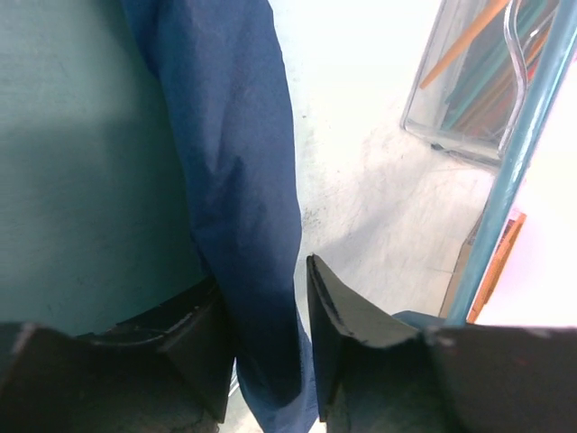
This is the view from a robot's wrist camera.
<question>Tell me the distance from the viewpoint to the paper napkin at pixel column 239, row 162. [cm]</question>
<answer>9.7</answer>
<question>Side offset from my fingertips to the paper napkin at pixel column 239, row 162 (cm)? Positive means right.</question>
<answer>-0.8</answer>
